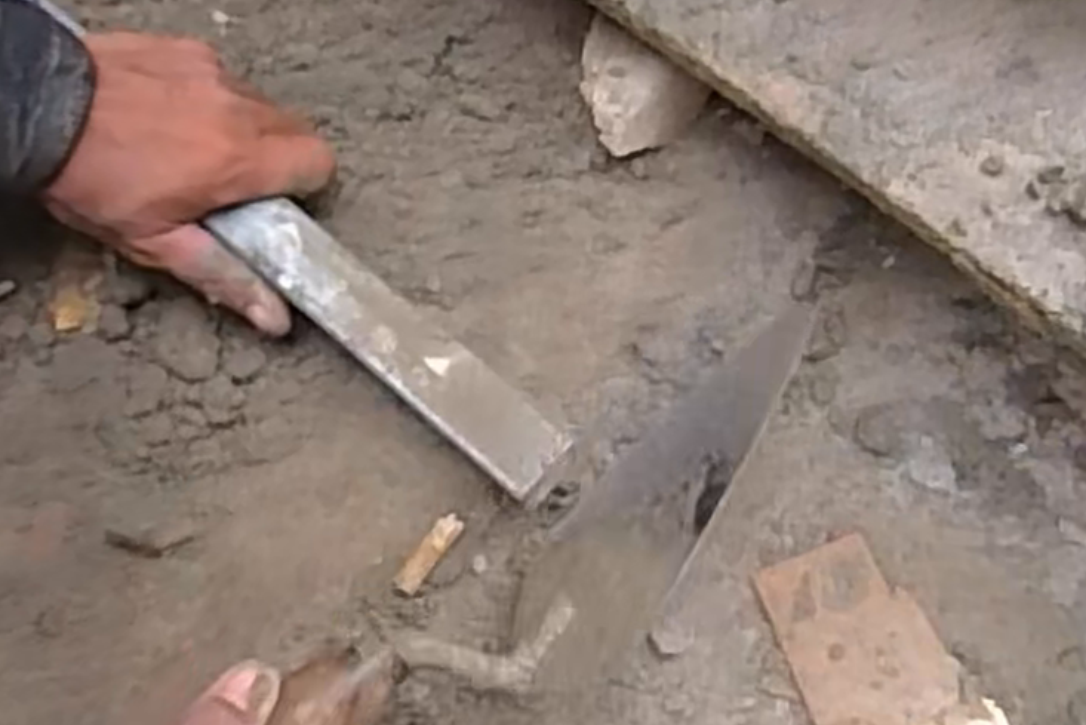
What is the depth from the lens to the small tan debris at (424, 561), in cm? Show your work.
Opposite edges: (457, 515), (398, 594)
Real span across the line of sight ≈ 3.8 cm
Span in pixels = sqrt((457 - 398)^2 + (594 - 515)^2) = 99 px
Focal length ≈ 1130 px
Distance from the camera = focal length * real span / span in pixels = 1130 * 3.8 / 99 = 43.4 cm
